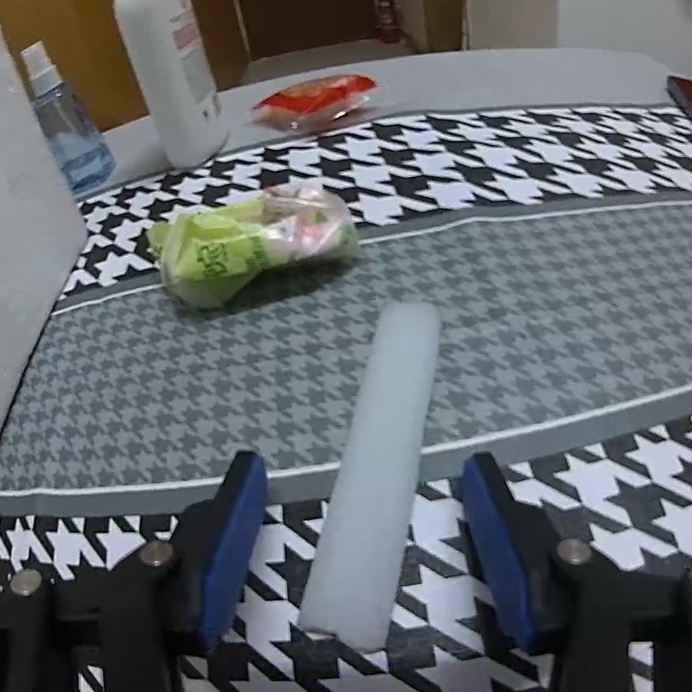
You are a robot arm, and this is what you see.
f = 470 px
Between the white pump bottle at column 165, row 52 and the houndstooth tablecloth at column 630, row 296, the greater distance from the camera belongs to the white pump bottle.
A string stretched from the blue spray bottle at column 65, row 128 to the white pump bottle at column 165, row 52 would measure 4.6 in.
The span of the white foam stick at column 382, row 456 from edge to edge is 0.9 in.
Between the white foam stick at column 382, row 456 and the blue spray bottle at column 65, row 128, the nearer to the camera turns out to be the white foam stick.
The direct distance between the red packet at column 317, row 98 and the white foam stick at column 382, row 456 works out to 9.6 in.
